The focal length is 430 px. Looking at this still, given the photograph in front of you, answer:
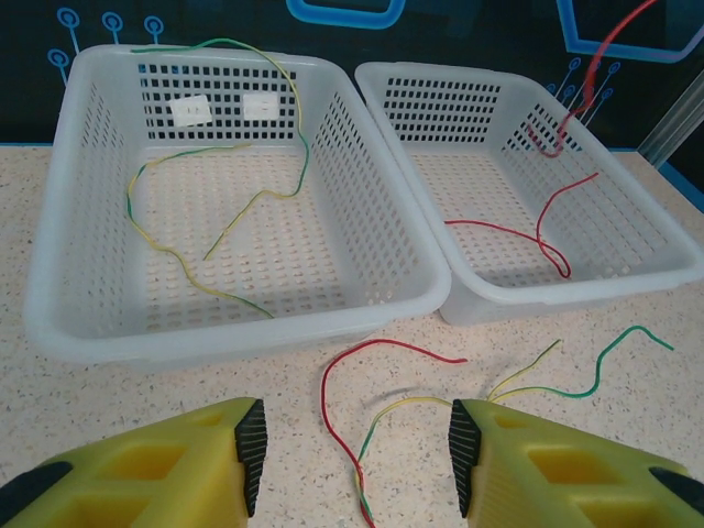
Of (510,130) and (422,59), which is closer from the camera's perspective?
(422,59)

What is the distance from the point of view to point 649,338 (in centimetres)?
45.4

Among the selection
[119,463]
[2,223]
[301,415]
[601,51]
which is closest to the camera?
[119,463]

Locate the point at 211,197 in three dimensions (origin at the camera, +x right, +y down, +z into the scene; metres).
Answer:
(-0.147, -0.069, 0.448)

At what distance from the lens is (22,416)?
0.947ft

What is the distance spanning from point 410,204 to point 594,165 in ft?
0.881

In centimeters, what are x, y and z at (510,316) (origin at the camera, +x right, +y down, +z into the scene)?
(15.0, 5.0, 40.3)

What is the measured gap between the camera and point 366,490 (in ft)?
0.993

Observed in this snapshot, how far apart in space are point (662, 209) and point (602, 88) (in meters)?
0.304

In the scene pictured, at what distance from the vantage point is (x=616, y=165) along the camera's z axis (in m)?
0.463

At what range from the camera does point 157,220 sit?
16.25 inches

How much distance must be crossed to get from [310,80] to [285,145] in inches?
3.23

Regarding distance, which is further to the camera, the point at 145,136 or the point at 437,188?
the point at 437,188

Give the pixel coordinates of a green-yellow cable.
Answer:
(130, 204)

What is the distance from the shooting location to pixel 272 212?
1.478ft

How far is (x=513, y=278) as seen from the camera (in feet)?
1.505

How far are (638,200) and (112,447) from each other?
0.505 m

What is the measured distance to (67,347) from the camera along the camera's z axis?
220 millimetres
